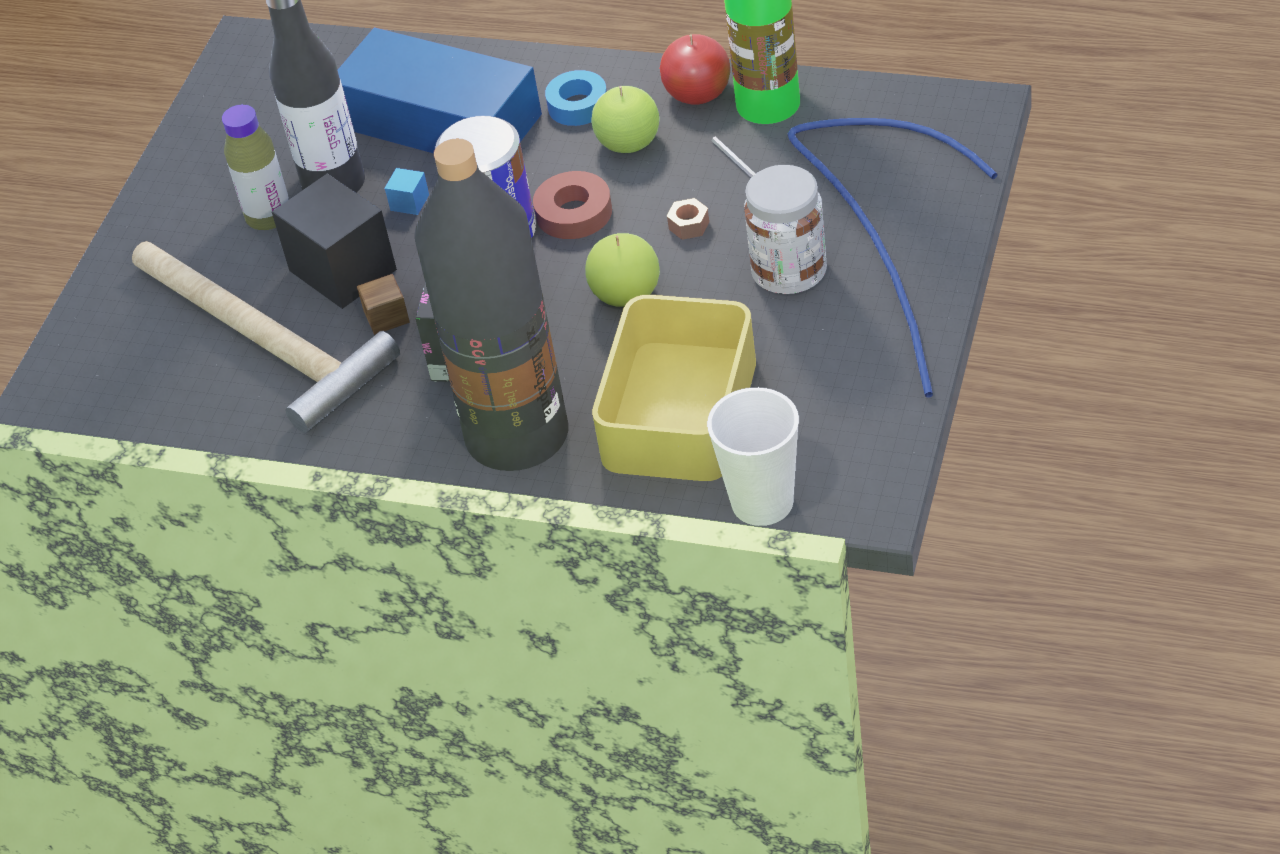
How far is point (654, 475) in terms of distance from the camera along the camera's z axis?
2.02m

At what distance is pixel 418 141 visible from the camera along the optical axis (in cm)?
232.5

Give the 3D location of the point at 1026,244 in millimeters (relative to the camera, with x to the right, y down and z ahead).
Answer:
(521, -246, 3351)

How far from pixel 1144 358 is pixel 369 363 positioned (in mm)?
1382

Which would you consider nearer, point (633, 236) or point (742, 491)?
point (742, 491)

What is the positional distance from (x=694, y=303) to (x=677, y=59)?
0.32m

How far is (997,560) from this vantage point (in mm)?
2994

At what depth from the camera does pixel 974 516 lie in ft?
9.99

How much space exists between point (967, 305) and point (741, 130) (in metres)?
0.31

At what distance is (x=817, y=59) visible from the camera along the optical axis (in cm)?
366.0

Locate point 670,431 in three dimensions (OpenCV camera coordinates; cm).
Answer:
(2.4, 0.4, 198.1)

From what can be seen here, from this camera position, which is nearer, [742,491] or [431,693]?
[431,693]

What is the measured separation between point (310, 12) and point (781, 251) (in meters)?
1.95

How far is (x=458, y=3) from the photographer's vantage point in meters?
3.85

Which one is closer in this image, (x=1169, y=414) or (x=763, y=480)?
(x=763, y=480)

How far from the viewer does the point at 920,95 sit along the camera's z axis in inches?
90.77

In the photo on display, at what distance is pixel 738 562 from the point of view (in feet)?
5.25
